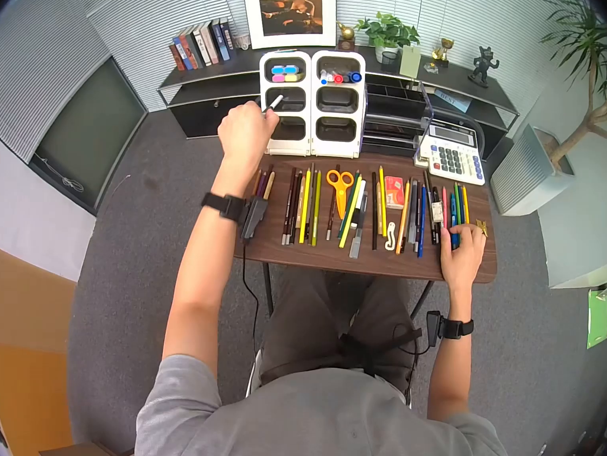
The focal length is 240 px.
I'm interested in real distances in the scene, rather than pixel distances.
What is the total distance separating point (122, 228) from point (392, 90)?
6.599 feet

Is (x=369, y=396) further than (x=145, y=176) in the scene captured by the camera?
No

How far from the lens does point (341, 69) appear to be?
1.574 ft

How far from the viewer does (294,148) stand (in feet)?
1.695

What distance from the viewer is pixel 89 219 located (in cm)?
137.0

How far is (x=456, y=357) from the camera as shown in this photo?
325 millimetres

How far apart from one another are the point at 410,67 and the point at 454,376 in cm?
125.1

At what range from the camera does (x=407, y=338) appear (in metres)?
0.525

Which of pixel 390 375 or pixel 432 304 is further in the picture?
pixel 432 304

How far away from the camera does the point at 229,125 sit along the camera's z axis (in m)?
0.334

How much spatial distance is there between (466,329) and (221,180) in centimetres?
48.5

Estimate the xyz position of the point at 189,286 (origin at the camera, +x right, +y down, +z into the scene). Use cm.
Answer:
(-15.8, 8.0, 30.3)

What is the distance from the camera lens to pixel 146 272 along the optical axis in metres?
1.209

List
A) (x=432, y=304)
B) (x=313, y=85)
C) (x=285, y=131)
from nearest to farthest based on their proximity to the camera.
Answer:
(x=313, y=85) → (x=285, y=131) → (x=432, y=304)

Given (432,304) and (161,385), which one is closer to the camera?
(161,385)

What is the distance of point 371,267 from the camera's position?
431 millimetres

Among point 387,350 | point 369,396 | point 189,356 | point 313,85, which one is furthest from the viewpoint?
point 387,350

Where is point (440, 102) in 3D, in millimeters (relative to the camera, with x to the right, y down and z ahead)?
(818, -757, 1148)

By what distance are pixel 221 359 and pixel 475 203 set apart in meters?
1.193

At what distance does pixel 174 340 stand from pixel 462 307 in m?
0.467

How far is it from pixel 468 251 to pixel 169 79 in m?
1.653

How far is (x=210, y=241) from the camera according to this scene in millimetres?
320

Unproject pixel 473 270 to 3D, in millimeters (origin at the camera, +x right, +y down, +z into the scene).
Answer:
(315, 75, 366)
